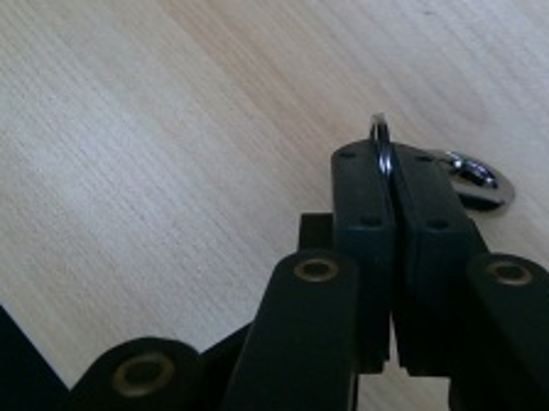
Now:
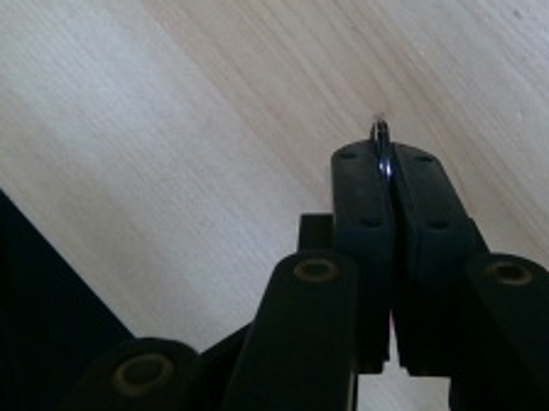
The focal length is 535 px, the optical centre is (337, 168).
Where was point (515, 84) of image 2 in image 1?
out of view
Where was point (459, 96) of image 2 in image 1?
out of view
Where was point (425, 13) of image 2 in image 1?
out of view
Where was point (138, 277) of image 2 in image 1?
hidden
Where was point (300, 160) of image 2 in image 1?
hidden
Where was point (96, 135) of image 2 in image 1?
[86, 166]
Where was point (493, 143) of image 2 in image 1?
out of view
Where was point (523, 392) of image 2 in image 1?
on the gripper
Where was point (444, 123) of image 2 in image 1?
out of view
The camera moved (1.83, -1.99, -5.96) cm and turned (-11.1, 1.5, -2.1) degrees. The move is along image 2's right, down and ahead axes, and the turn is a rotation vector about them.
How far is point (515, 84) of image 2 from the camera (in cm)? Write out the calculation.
Same point in image 1: out of view, so can't triangulate
Depth: about 20.3 cm
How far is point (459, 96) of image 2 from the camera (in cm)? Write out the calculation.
Same point in image 1: out of view, so can't triangulate
Depth: about 20.3 cm
